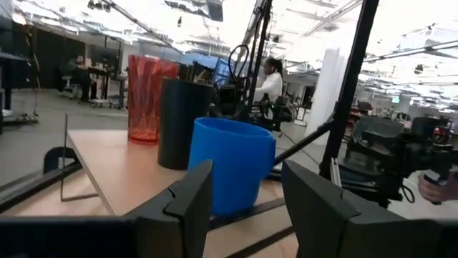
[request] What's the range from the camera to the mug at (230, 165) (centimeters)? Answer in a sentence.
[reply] Its depth is about 21.1 cm.
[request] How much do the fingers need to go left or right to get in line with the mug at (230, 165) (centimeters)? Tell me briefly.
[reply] Estimate: 1.0 cm left.
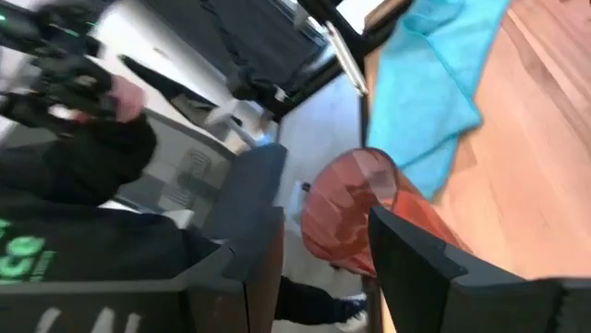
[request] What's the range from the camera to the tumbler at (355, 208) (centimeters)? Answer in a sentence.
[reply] Its depth is about 21.8 cm.
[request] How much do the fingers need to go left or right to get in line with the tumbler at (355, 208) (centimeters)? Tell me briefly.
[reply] Estimate: 3.0 cm right.
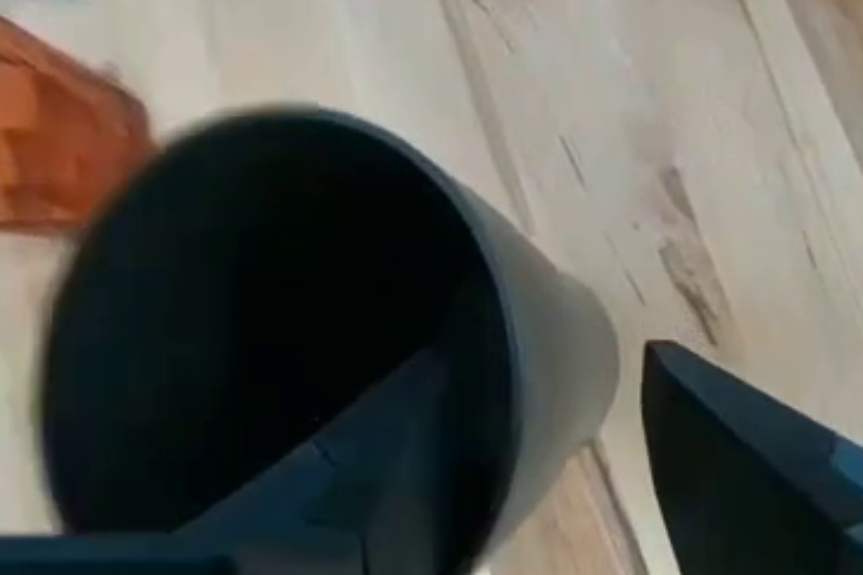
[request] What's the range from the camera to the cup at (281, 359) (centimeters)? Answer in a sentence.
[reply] Its depth is about 17.0 cm.
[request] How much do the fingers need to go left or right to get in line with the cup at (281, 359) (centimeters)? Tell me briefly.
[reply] Estimate: 5.5 cm left.
